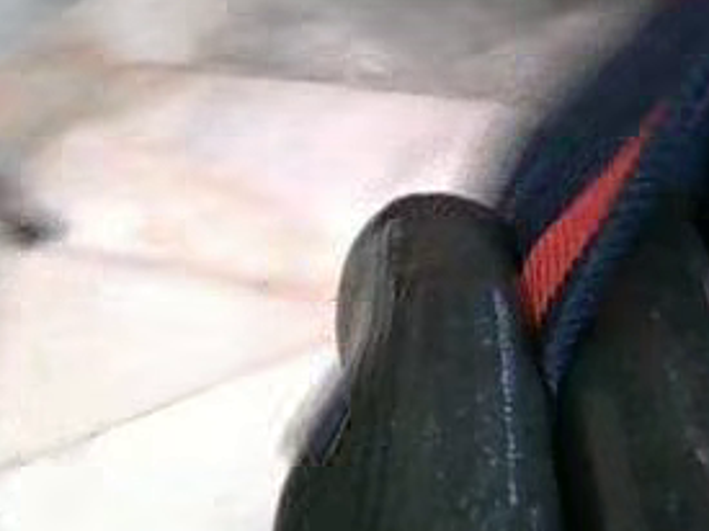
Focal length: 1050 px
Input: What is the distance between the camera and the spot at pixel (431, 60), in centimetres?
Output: 108.6 centimetres
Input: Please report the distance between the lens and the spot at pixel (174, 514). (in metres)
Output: 0.859 metres
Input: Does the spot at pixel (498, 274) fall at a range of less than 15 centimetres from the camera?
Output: yes
